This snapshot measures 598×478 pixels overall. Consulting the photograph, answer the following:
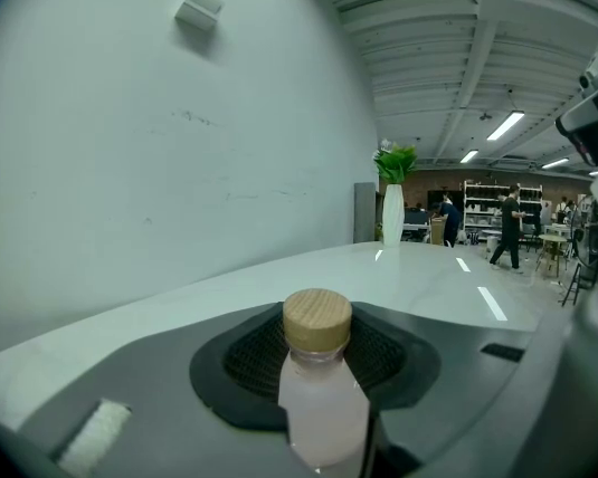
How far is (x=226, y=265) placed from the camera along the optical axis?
13.96 inches

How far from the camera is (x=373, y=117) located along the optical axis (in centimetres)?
144.5

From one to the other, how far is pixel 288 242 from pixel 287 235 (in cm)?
2.5

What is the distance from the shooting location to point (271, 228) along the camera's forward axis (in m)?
0.456

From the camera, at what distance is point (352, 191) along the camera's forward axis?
97.5 cm

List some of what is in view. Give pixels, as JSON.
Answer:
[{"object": "small bottle", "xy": [319, 405]}, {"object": "wooden cap", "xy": [319, 323]}]

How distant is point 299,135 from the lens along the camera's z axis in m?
0.499

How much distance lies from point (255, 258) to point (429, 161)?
544.6cm

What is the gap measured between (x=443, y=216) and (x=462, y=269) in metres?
3.697

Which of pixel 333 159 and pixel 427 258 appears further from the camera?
pixel 333 159

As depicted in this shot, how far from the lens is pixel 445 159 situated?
11.602 feet

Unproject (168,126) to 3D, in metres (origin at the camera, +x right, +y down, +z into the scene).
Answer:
(-0.228, -0.184, 0.213)

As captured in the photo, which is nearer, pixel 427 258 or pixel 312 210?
pixel 427 258

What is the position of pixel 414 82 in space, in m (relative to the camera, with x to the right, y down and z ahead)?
(1.481, -2.033, 1.352)

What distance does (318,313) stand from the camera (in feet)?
0.271

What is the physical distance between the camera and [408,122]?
7.791 feet

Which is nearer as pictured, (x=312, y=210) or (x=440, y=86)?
(x=312, y=210)

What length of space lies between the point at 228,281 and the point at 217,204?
15.3 centimetres
